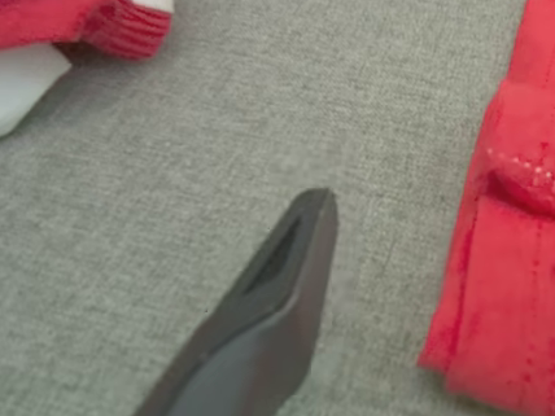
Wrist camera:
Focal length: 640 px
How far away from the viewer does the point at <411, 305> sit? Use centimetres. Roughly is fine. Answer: Approximately 12 cm
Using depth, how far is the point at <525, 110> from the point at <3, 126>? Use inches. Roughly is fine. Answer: Approximately 5 in
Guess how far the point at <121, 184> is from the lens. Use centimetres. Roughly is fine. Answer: Approximately 15 cm
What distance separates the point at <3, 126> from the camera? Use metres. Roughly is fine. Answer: Approximately 0.16 m
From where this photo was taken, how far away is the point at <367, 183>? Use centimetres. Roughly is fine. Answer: Approximately 14 cm
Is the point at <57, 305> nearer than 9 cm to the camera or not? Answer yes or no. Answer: No
